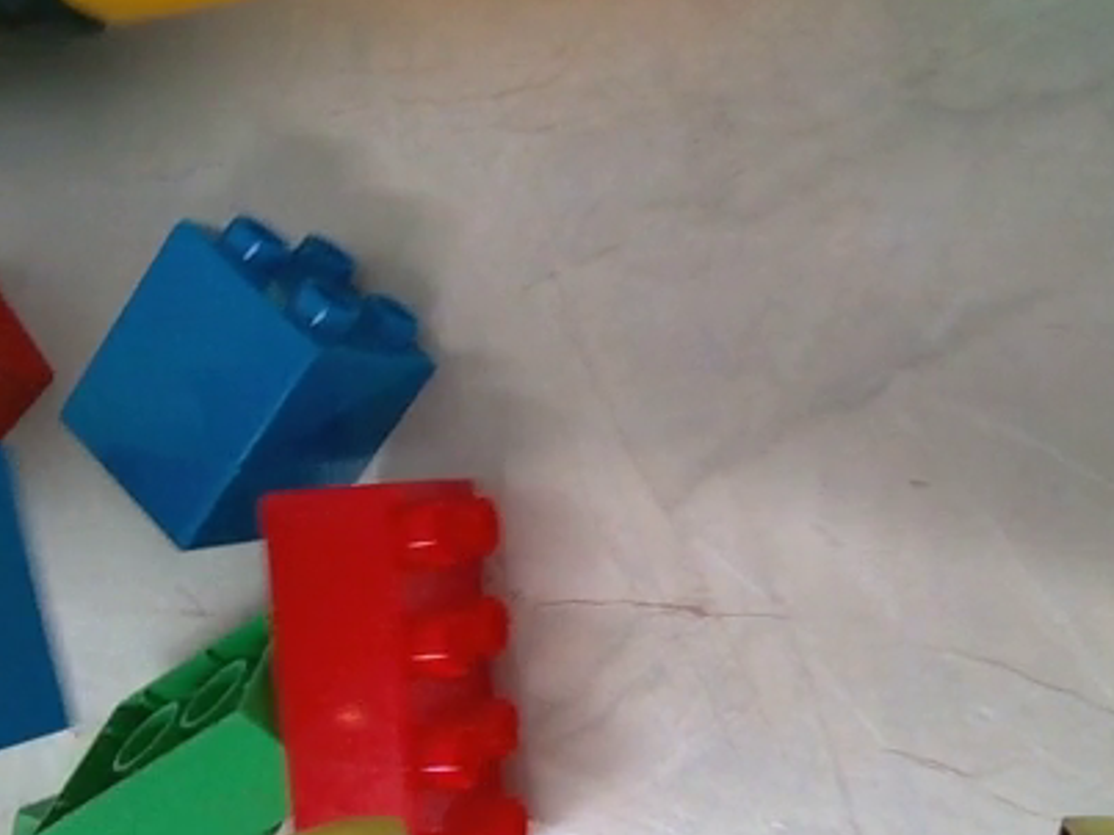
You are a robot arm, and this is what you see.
Before I do anything, I need to know how wide the blue brick near (250,377) is.
a. 1.6 inches
b. 2.9 inches
Answer: a. 1.6 inches
How far off is the blue brick near (250,377) from whoever took this picture?
a. 6.1 inches
b. 8.7 inches
c. 4.3 inches
Answer: a. 6.1 inches
